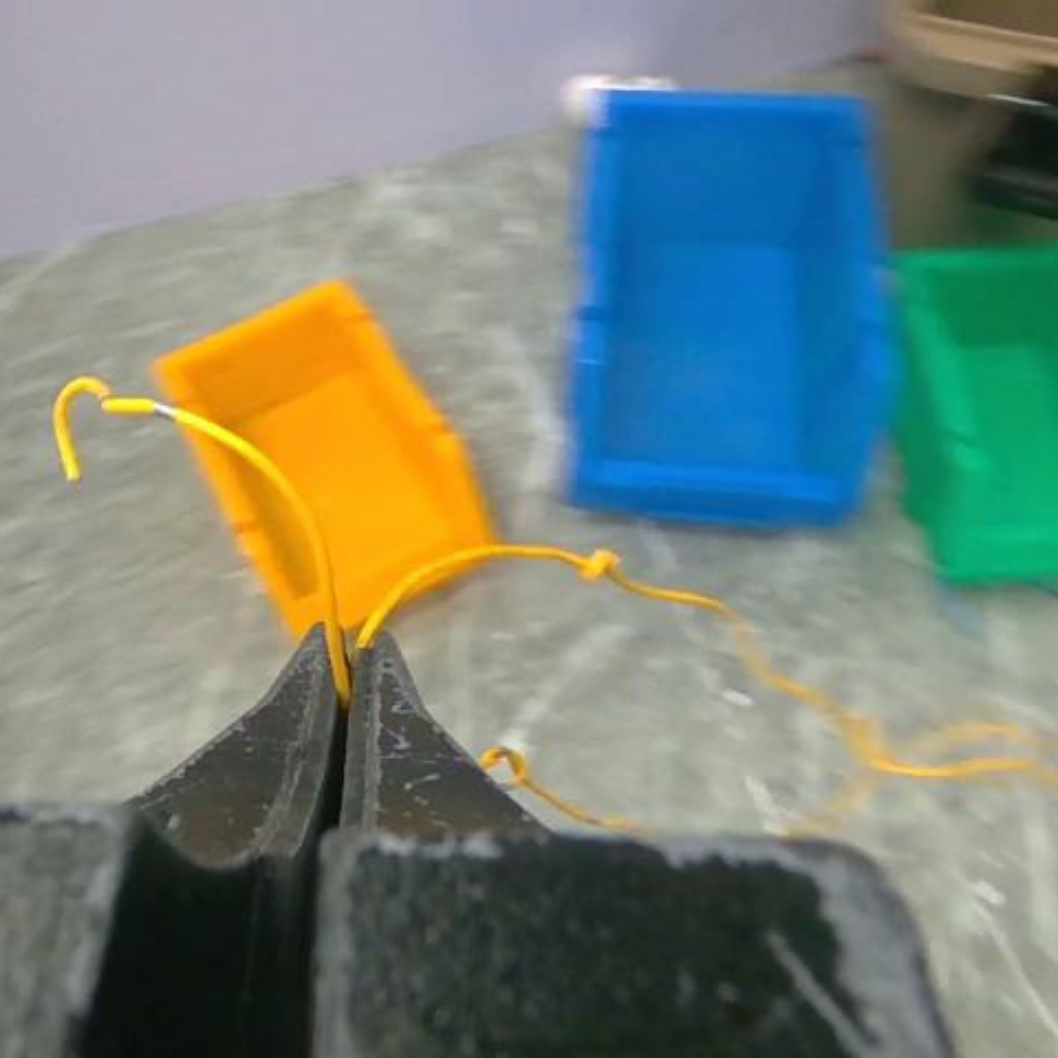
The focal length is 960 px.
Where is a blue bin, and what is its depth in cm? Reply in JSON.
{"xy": [735, 362], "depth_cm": 59.6}
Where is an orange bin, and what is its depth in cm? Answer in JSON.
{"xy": [300, 380], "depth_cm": 59.3}
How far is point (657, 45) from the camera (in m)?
0.684
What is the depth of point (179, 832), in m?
0.074
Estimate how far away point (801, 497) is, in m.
0.492
